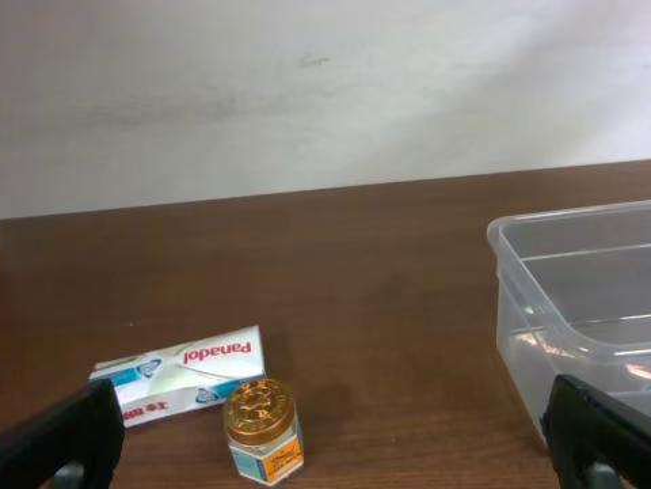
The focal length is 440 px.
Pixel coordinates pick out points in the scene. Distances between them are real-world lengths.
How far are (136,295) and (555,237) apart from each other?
38.8 centimetres

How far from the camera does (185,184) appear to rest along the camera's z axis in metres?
0.638

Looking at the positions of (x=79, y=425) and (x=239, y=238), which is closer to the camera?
(x=79, y=425)

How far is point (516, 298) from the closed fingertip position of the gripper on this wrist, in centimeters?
18.3

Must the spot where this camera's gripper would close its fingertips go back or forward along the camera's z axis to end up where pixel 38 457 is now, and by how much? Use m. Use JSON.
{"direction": "back", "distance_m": 0.024}

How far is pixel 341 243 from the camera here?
0.493 meters

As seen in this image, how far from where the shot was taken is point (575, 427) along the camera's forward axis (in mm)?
82

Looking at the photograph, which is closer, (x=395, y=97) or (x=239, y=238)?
(x=239, y=238)

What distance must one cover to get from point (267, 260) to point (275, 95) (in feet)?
0.752

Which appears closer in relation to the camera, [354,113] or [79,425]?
[79,425]

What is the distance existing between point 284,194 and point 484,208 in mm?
275

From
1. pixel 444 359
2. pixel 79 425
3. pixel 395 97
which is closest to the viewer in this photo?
pixel 79 425

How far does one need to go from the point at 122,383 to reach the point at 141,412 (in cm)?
2.3

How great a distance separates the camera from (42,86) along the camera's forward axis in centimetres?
57.9

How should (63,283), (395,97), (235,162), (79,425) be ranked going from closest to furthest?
(79,425)
(63,283)
(395,97)
(235,162)

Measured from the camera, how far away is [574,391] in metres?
0.084

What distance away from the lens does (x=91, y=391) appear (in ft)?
0.286

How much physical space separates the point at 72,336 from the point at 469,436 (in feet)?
1.147

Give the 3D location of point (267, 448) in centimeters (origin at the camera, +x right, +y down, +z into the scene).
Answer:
(-3.1, 11.0, 23.7)

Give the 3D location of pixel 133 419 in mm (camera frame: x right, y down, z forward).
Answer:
(-129, 117, 298)

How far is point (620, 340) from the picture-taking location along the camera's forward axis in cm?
31.7

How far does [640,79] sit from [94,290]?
70.1cm

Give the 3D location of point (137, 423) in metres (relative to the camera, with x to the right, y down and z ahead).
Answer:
(-0.127, 0.121, 0.301)

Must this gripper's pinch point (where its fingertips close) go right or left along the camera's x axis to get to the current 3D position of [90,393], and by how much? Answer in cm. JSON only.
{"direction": "left", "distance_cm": 4.8}

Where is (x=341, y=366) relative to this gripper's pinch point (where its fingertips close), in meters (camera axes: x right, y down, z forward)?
(0.010, 0.058, 0.237)

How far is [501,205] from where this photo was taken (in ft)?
1.723

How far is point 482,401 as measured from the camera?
0.288 meters
